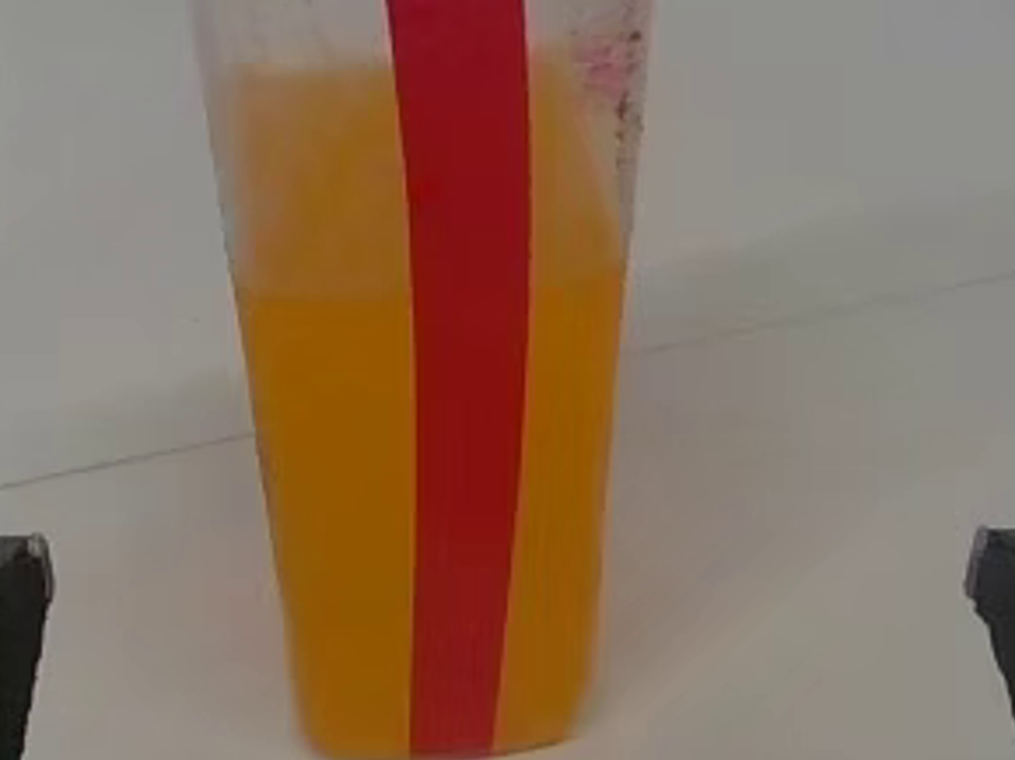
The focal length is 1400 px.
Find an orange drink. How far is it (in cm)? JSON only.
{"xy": [327, 422], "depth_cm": 15.2}
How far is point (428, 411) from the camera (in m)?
0.151
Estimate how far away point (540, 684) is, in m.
0.182
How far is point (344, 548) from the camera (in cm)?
16.3
